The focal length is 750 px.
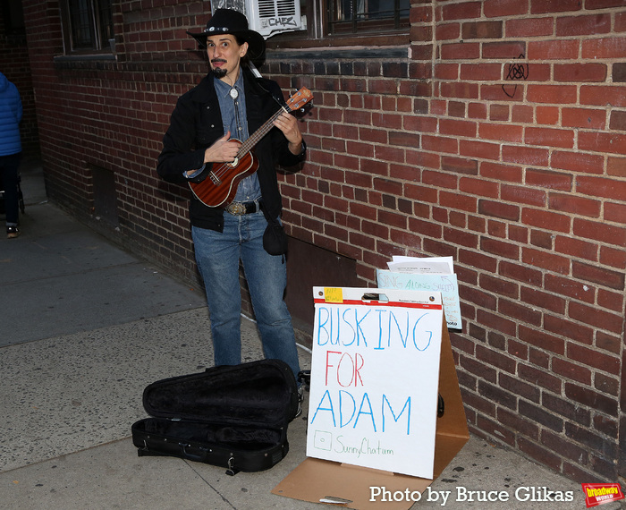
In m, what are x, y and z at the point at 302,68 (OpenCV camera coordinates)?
(-0.06, -1.12, 4.50)

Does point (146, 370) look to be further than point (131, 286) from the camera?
No

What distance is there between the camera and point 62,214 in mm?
9672

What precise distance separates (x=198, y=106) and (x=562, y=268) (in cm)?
197

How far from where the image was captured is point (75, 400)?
14.6 feet

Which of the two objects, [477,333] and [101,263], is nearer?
[477,333]

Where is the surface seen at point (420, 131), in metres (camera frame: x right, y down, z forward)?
(0.54, -0.62, 3.75)

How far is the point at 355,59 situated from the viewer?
4.09 metres

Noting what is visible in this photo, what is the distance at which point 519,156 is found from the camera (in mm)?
3262

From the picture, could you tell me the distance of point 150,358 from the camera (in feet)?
16.4

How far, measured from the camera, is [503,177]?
3359 millimetres

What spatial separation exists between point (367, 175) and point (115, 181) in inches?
175

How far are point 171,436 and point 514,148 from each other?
214cm

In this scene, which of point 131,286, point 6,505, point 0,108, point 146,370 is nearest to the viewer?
point 6,505

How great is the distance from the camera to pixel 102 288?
6559mm

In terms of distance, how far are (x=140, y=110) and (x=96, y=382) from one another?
9.91 feet

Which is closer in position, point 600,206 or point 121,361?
point 600,206

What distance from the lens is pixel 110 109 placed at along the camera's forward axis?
7.60 meters

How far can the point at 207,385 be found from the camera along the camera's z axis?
3918 millimetres

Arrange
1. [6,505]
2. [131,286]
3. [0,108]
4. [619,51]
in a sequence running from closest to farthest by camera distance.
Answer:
[619,51] → [6,505] → [131,286] → [0,108]

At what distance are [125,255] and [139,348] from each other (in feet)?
8.77

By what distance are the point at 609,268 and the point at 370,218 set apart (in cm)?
153

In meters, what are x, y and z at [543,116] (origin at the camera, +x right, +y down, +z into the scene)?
(0.96, -0.57, 3.12)
